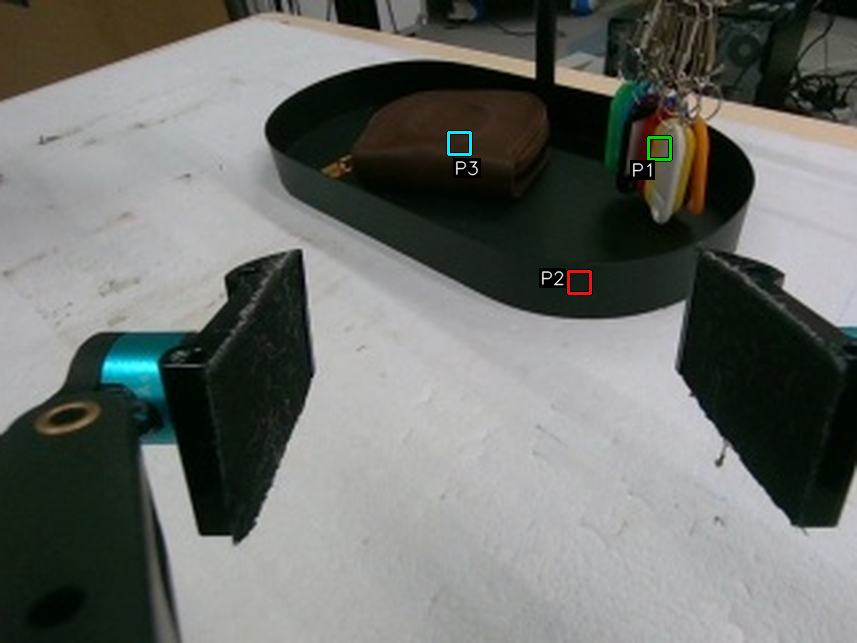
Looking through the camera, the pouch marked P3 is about 31.8 centimeters away.
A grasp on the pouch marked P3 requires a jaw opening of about 10.8 centimeters.
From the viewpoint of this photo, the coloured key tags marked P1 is 26.0 centimeters away.
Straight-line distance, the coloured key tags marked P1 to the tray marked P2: 7.9 centimeters.
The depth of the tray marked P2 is 23.5 centimeters.
